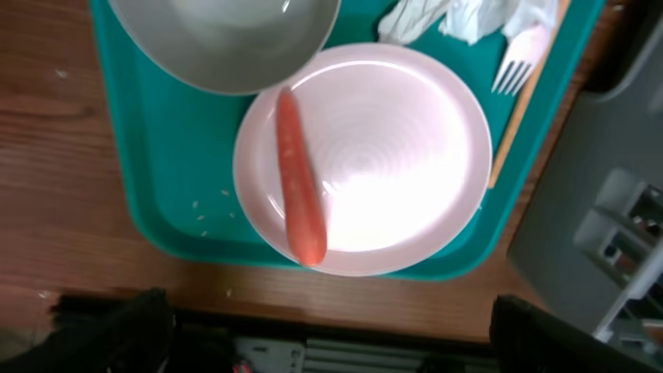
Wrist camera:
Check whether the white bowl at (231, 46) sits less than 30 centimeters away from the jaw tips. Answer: Yes
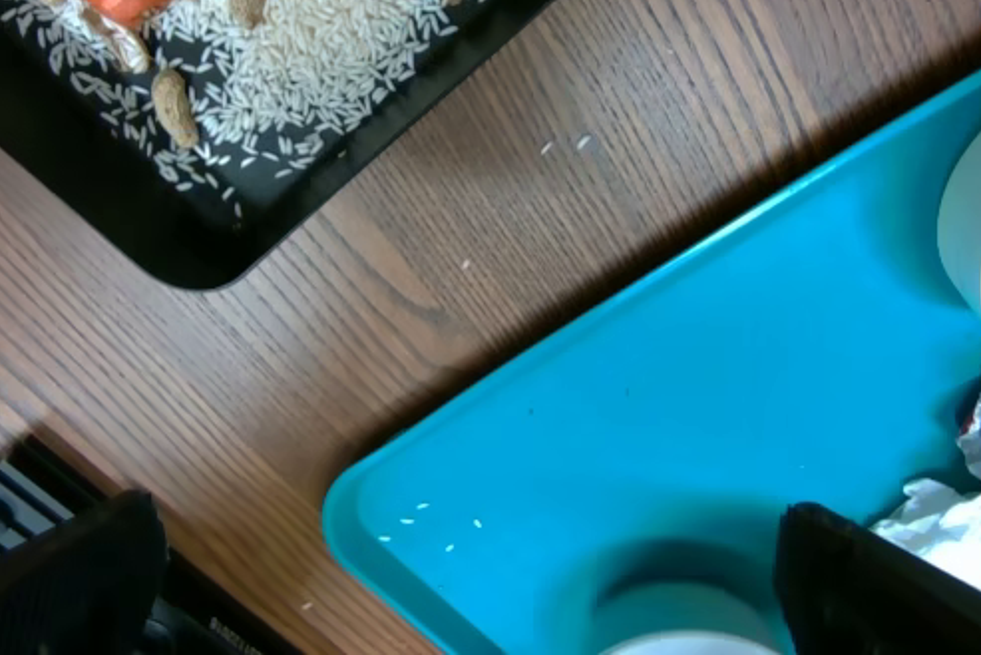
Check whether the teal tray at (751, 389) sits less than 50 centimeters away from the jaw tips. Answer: Yes
